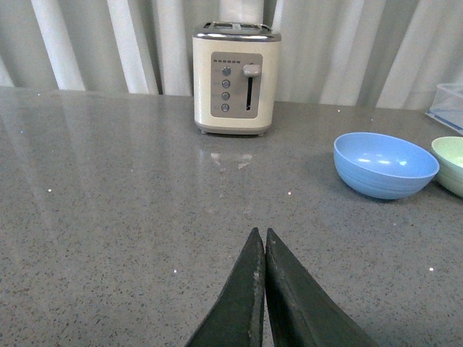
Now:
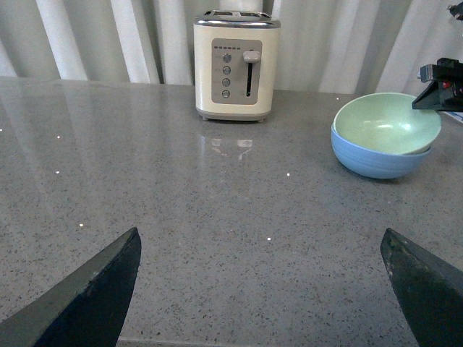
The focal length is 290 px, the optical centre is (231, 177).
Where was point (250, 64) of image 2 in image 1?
[250, 78]
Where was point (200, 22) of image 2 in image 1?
[199, 35]
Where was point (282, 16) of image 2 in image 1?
[283, 28]
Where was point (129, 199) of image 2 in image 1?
[123, 221]
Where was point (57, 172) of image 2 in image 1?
[49, 190]
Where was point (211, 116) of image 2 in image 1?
[210, 130]
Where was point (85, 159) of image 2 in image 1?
[79, 175]
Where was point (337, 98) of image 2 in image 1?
[338, 110]
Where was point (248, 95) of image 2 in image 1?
[248, 108]
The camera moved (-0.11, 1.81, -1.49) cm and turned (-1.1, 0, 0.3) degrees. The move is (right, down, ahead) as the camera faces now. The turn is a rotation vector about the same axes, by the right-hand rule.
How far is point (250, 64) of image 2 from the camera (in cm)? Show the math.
Match in image 1: (250, 78)
Lens distortion: small
With the camera's turn undone = (250, 78) rotated by (1.1, 0, -0.3) degrees = (250, 72)
Disparity in y = 72 − 64 = 8 px, too small to triangulate
Depth by eye ≈ 49.8 cm
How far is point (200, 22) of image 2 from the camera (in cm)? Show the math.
Match in image 1: (199, 35)
Lens distortion: small
With the camera's turn undone = (199, 35) rotated by (1.1, 0, -0.3) degrees = (198, 28)
Disparity in y = 28 − 22 = 6 px, too small to triangulate
Depth by eye ≈ 47.0 cm
